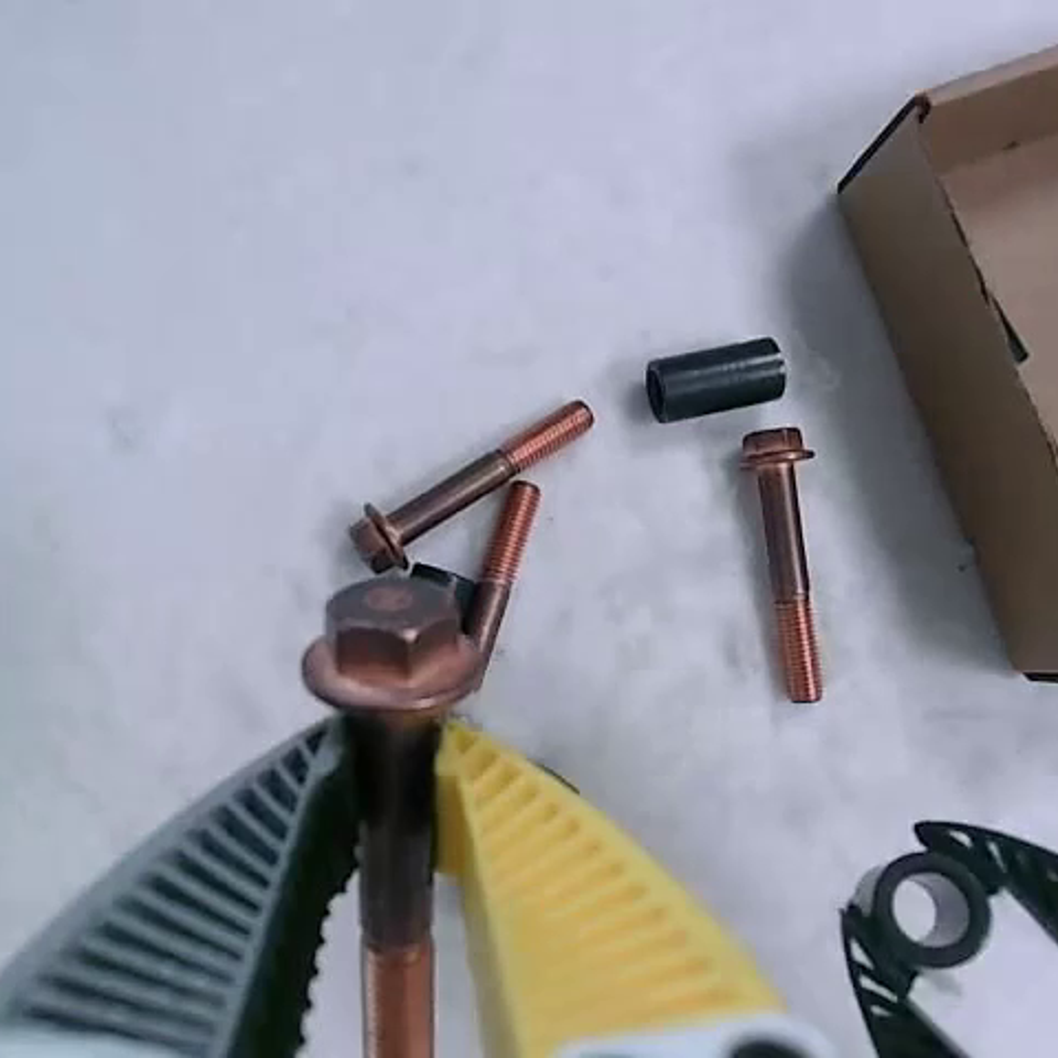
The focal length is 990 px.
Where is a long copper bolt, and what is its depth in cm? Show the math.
Position in the image: (382, 534)
Edge pixels: (361, 555), (551, 412)
Size in pixels = sqrt((551 - 361)^2 + (555 - 412)^2) = 238 px
True size ≈ 6.5 cm
Depth = focal length * true size / size in pixels = 990 * 6.5 / 238 = 27.0 cm
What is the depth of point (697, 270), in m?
0.281
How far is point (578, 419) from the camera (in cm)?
27.0
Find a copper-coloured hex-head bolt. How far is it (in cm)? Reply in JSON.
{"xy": [391, 662], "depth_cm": 11.7}
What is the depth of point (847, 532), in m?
0.277
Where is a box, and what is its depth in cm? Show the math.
Position in the image: (995, 203)
Edge pixels: (991, 71), (991, 600)
Size in pixels = 600 - 71 = 529 px
True size ≈ 13.3 cm
Depth = focal length * true size / size in pixels = 990 * 13.3 / 529 = 24.9 cm
